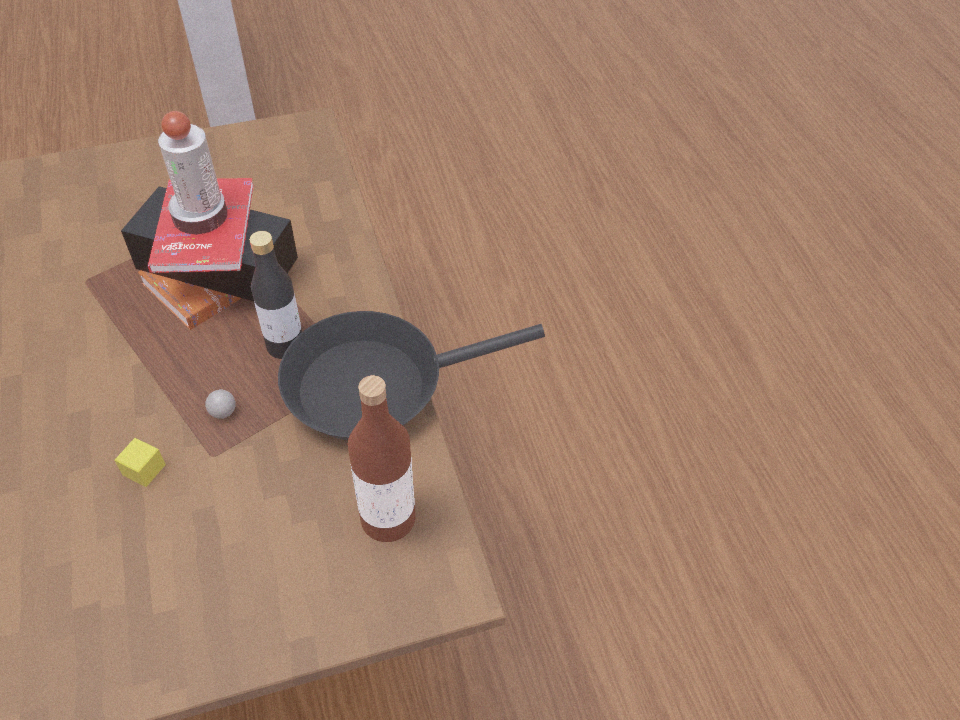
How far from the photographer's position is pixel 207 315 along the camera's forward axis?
4.809 ft

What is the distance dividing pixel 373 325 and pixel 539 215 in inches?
56.71

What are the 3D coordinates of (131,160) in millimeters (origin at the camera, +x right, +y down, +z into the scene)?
(-661, -378, 1717)

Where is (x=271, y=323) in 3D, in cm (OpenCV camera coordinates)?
(-31.2, -5.5, 135.7)

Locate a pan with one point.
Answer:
(365, 350)

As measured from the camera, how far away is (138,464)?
1249 millimetres

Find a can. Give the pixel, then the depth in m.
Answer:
(191, 171), 1.321 m

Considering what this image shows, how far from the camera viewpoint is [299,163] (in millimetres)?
1721

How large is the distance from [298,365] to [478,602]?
465 millimetres

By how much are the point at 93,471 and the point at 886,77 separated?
3.064 m

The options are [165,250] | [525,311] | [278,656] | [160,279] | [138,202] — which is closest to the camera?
[278,656]

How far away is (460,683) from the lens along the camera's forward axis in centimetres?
187.9

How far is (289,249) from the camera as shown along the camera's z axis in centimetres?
148.2

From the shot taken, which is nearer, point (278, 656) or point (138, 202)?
point (278, 656)

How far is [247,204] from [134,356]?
0.298 metres

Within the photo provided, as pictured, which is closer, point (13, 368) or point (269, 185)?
point (13, 368)

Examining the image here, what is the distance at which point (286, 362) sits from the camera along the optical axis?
1.369 m

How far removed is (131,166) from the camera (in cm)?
170.6

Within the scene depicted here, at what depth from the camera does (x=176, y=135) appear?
4.208 feet
